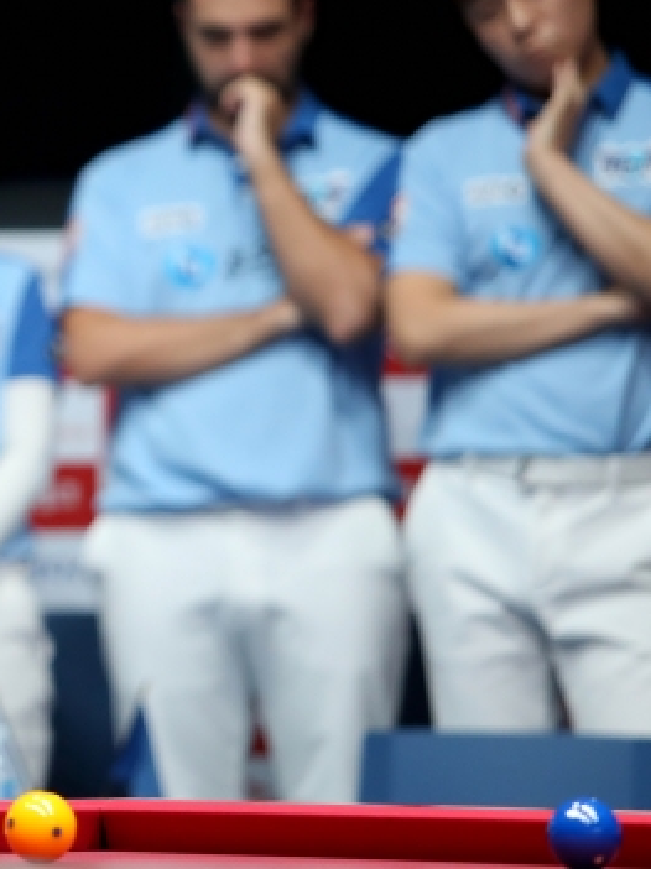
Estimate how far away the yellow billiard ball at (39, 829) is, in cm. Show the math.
Endpoints: (3, 825), (76, 825)
Physical size ≈ 7.4 cm
Size in the image = 76 - 3 = 73 px
Focal length ≈ 4270 px
Distance from the camera = focal length · physical size / size in the image = 4270 · 7.4 / 73 = 432.8 cm
